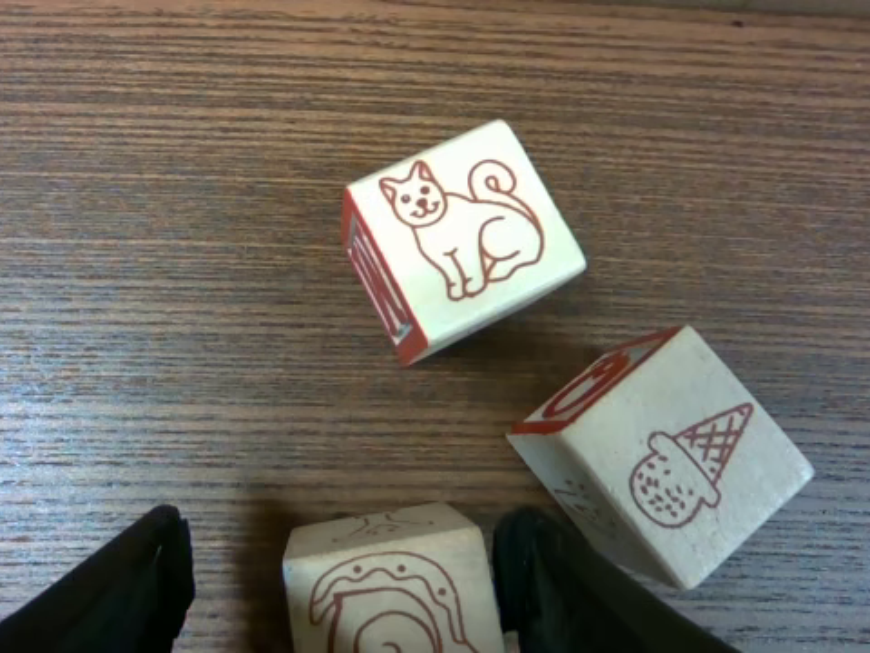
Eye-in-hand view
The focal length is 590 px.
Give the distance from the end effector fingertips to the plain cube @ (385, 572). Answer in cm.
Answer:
roughly 1.1 cm
